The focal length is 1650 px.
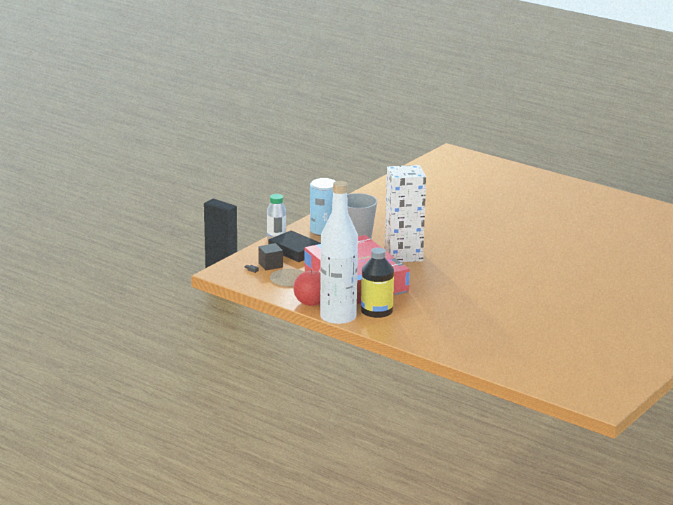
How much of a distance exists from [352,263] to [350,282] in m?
0.042

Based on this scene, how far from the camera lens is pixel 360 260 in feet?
11.815

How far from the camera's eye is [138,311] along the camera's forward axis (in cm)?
520.2

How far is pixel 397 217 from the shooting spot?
12.071 feet

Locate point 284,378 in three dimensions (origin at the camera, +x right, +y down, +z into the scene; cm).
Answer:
(-15.1, 36.8, 482.2)

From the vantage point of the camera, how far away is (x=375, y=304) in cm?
346.7

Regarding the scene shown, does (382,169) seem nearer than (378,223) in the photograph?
No

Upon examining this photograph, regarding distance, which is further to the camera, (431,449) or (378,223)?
(431,449)

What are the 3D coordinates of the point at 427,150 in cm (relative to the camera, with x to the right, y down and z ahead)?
(35.9, -40.1, 648.5)

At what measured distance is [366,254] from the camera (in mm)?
3628

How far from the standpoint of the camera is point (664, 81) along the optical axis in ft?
23.875

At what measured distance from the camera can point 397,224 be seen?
3.687 metres

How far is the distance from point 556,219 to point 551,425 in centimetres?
85.7

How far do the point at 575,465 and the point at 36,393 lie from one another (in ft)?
5.041

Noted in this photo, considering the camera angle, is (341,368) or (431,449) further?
(341,368)

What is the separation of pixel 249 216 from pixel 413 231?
223.7 cm

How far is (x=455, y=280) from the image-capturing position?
364.5 cm

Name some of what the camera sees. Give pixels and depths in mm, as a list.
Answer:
- bottle (276, 217): 3788 mm
